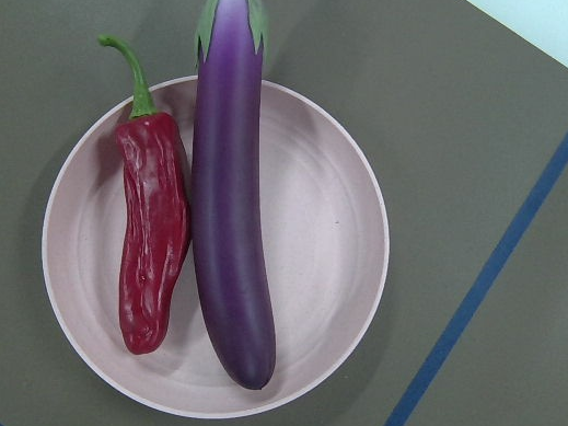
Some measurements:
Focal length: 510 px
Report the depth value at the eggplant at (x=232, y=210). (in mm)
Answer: 270
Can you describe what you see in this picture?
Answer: A wrinkled red pepper with a green stem and a long purple eggplant lie side by side on a round pale pink plate.
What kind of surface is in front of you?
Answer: A grayish surface with a blue stripe
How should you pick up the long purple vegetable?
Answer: Grip it gently around the middle of its body so it stays balanced and doesn't bruise.
